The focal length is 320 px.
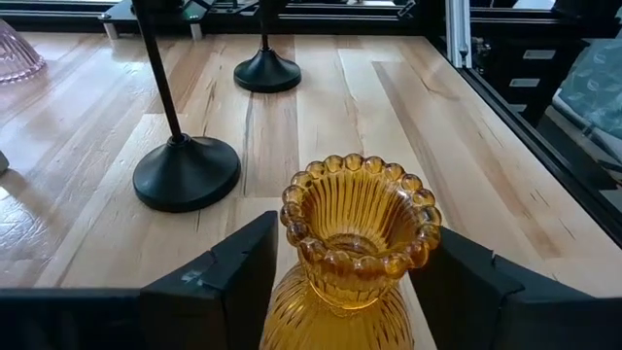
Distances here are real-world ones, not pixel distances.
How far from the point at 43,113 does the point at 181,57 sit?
156mm

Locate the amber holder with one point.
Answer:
(355, 238)

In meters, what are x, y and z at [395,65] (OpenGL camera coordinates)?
(0.102, 0.139, -0.388)

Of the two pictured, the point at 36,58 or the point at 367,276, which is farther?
the point at 36,58

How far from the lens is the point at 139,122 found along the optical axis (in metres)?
0.273

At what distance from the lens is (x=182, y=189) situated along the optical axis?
0.199 m

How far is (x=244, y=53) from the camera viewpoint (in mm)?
390

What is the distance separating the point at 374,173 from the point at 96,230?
17.6cm

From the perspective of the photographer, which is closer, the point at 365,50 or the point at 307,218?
the point at 307,218

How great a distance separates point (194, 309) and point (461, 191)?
217mm

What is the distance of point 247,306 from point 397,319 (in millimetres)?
53

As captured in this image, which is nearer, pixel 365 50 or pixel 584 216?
pixel 584 216

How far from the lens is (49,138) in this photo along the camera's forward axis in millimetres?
251

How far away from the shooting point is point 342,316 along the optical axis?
92 mm

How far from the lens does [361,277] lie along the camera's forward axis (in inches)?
2.73

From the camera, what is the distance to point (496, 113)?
0.310 metres

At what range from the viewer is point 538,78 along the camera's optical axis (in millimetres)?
500

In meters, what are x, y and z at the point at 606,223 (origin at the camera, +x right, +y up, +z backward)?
(0.190, -0.029, -0.201)
